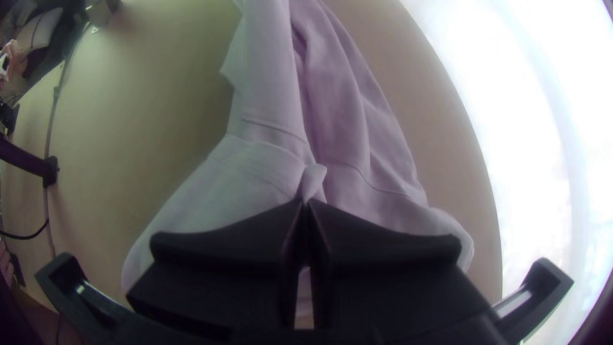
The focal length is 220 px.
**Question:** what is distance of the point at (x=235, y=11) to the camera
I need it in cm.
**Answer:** 30.1 cm

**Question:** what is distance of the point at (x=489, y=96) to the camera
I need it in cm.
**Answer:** 38.7 cm

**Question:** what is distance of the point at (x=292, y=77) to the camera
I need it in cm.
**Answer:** 15.7 cm

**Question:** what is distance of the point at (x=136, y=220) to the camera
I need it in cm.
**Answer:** 18.5 cm

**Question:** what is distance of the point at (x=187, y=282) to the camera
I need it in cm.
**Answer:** 3.4 cm

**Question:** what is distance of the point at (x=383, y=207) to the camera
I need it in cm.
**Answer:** 20.6 cm

